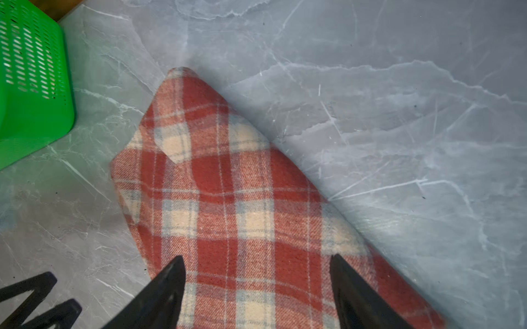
Gripper-to-basket at 37,113 alignment offset, please. (Unit: centimetres) No need to be exact. -> left 30, up 3
Give the depth of the basket at 37,113 relative to the camera. (Unit: centimetres) No need to be exact. Just the number. -> 25
